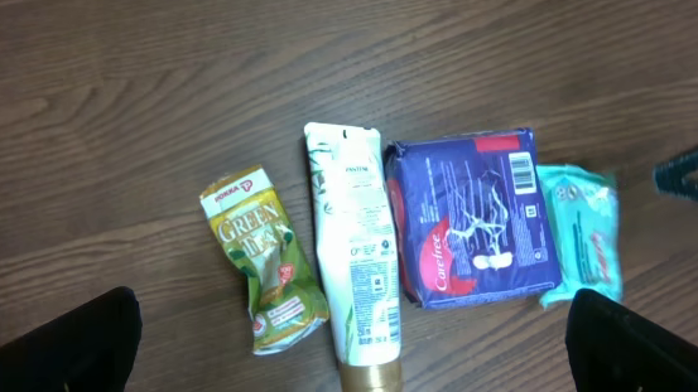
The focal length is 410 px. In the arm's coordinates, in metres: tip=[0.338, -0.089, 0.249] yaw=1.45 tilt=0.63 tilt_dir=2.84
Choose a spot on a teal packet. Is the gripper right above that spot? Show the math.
Teal packet: at (579, 194)
Where the gripper would land: (307, 257)
Offset right in the image ≈ 0.228 m
Offset up in the image ≈ 0.053 m
Image right, in the arm's axes = (cos(yaw), sin(yaw)) = (cos(1.45), sin(1.45)) = (0.121, 0.993)
Image up, in the arm's axes = (-sin(yaw), cos(yaw)) = (-0.993, 0.121)
Move = offset right × image right + offset up × image up = 0.228 × (0.121, 0.993) + 0.053 × (-0.993, 0.121) = (-0.025, 0.233) m
Goal = tip + move = (0.338, -0.089) + (-0.025, 0.233) = (0.313, 0.144) m
Distance to move = √((-0.025)² + 0.233²) = 0.234 m
Lined up (within 0.02 m)? 0.234 ≥ 0.02, so no
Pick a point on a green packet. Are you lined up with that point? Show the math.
Green packet: at (249, 221)
Where the gripper would land: (307, 257)
Offset right in the image ≈ -0.044 m
Offset up in the image ≈ 0.027 m
Image right, in the arm's axes = (cos(yaw), sin(yaw)) = (cos(1.45), sin(1.45)) = (0.121, 0.993)
Image up, in the arm's axes = (-sin(yaw), cos(yaw)) = (-0.993, 0.121)
Move = offset right × image right + offset up × image up = -0.044 × (0.121, 0.993) + 0.027 × (-0.993, 0.121) = (-0.032, -0.040) m
Goal = tip + move = (0.338, -0.089) + (-0.032, -0.040) = (0.306, -0.129) m
Distance to move = √((-0.032)² + (-0.040)²) = 0.051 m
Lined up (within 0.02 m)? 0.051 ≥ 0.02, so no
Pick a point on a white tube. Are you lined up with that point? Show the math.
White tube: at (355, 235)
Where the gripper would land: (307, 257)
Offset right in the image ≈ 0.036 m
Offset up in the image ≈ 0.017 m
Image right, in the arm's axes = (cos(yaw), sin(yaw)) = (cos(1.45), sin(1.45)) = (0.121, 0.993)
Image up, in the arm's axes = (-sin(yaw), cos(yaw)) = (-0.993, 0.121)
Move = offset right × image right + offset up × image up = 0.036 × (0.121, 0.993) + 0.017 × (-0.993, 0.121) = (-0.013, 0.038) m
Goal = tip + move = (0.338, -0.089) + (-0.013, 0.038) = (0.325, -0.051) m
Distance to move = √((-0.013)² + 0.038²) = 0.040 m
Lined up (within 0.02 m)? 0.040 ≥ 0.02, so no
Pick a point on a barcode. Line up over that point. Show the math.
Barcode: at (524, 177)
Where the gripper would land: (307, 257)
Offset right in the image ≈ 0.166 m
Offset up in the image ≈ 0.063 m
Image right, in the arm's axes = (cos(yaw), sin(yaw)) = (cos(1.45), sin(1.45)) = (0.121, 0.993)
Image up, in the arm's axes = (-sin(yaw), cos(yaw)) = (-0.993, 0.121)
Move = offset right × image right + offset up × image up = 0.166 × (0.121, 0.993) + 0.063 × (-0.993, 0.121) = (-0.042, 0.172) m
Goal = tip + move = (0.338, -0.089) + (-0.042, 0.172) = (0.296, 0.083) m
Distance to move = √((-0.042)² + 0.172²) = 0.177 m
Lined up to begin with (within 0.02 m)? 0.177 ≥ 0.02, so no
